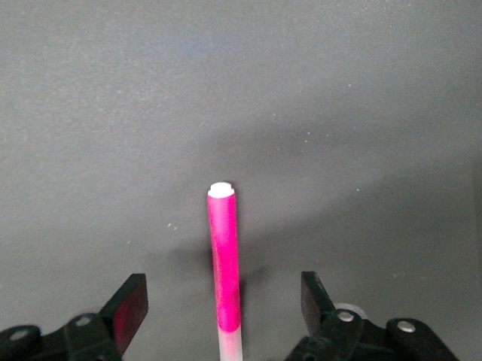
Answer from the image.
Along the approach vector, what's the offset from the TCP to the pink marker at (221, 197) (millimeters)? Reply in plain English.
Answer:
Projected onto the approach axis, the distance from the fingertips to the pink marker at (221, 197) comes to 10 mm.
